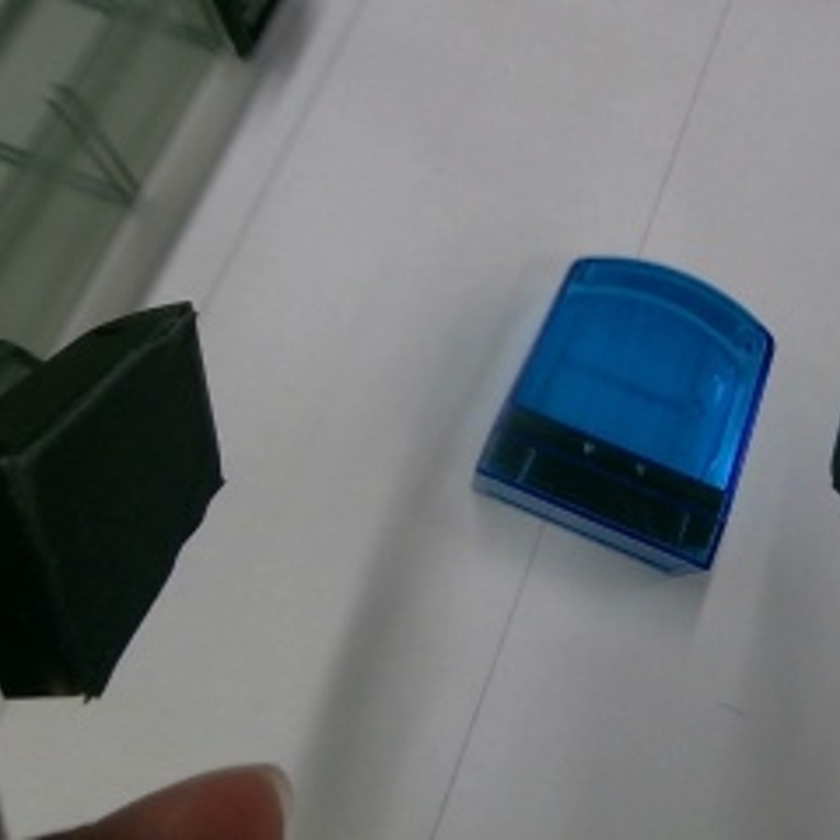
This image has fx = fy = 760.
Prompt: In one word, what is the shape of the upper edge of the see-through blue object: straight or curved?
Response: Curved

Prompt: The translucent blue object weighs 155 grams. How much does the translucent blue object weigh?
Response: 155 grams

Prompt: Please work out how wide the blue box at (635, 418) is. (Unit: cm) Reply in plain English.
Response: The breadth of the blue box at (635, 418) is about 4.8 centimetres.

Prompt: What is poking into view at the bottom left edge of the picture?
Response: It is the tip of a person's finger or thumb.

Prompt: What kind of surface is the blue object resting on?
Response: It is resting on a smooth, whitish surface with thin straight lines across it.

